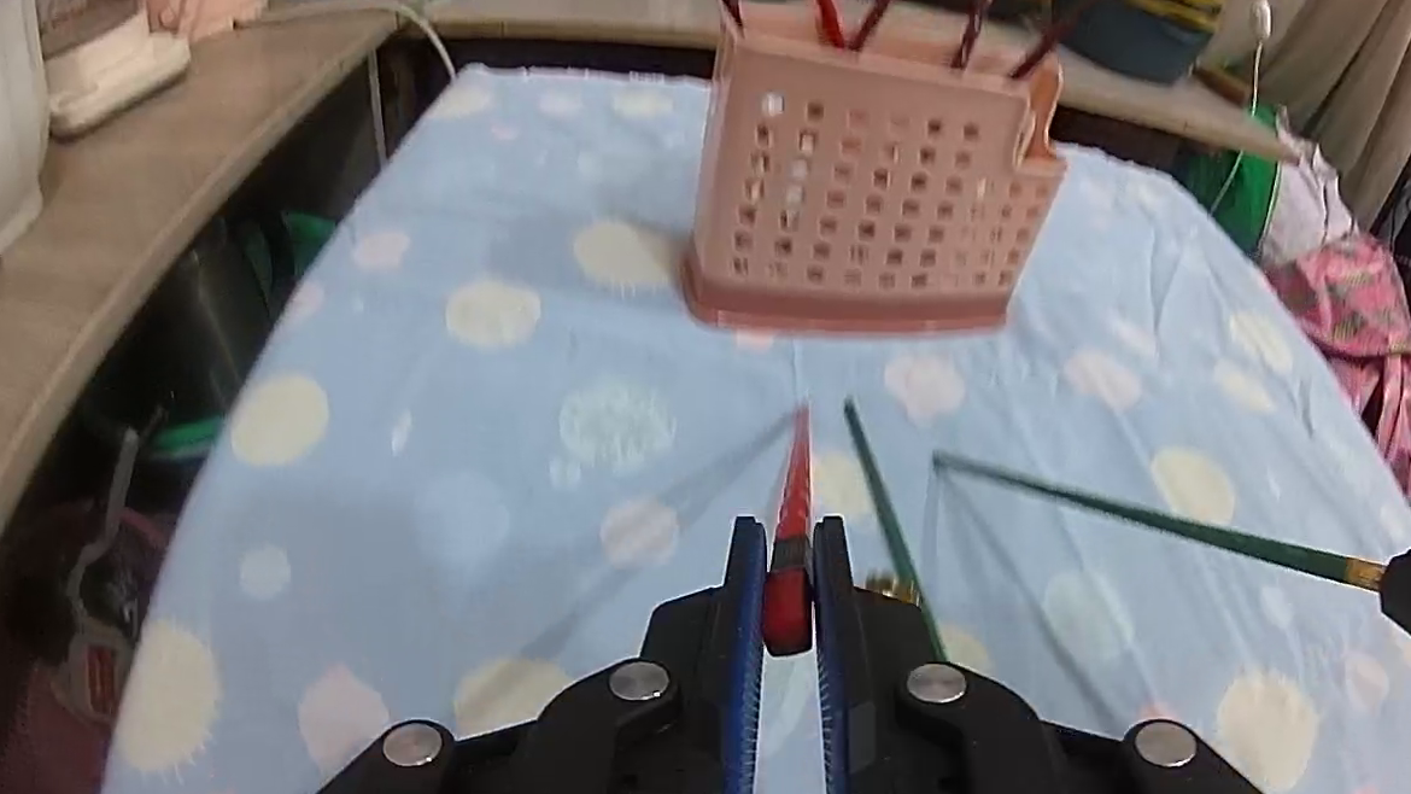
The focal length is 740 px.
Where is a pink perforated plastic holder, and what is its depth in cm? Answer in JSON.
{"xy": [877, 190], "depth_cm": 33.5}
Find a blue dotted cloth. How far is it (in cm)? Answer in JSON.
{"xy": [487, 445], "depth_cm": 29.0}
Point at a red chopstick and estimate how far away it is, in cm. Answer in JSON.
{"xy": [836, 31], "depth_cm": 33.6}
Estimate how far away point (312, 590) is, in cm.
22.4
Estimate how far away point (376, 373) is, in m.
0.304
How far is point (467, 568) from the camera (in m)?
0.248
